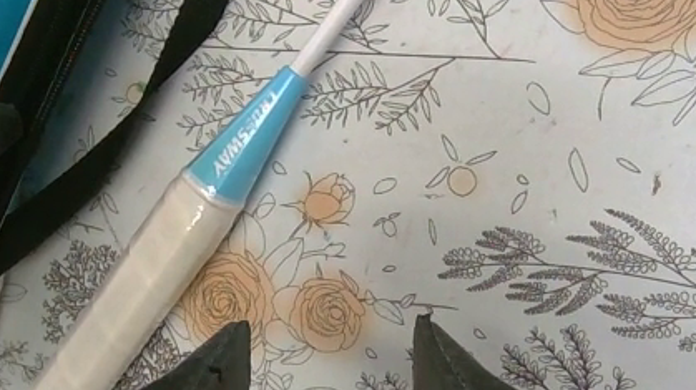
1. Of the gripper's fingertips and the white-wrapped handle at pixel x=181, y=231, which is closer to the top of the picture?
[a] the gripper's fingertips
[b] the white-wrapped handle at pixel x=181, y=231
[b]
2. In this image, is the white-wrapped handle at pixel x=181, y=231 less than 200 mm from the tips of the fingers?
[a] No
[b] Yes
[b]
